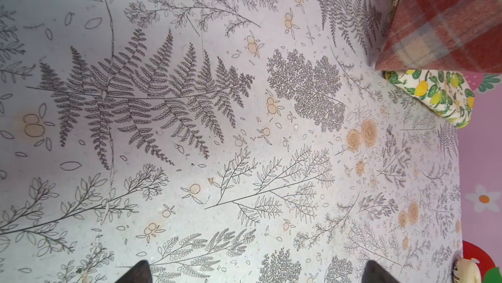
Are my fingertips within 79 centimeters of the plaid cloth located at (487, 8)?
yes

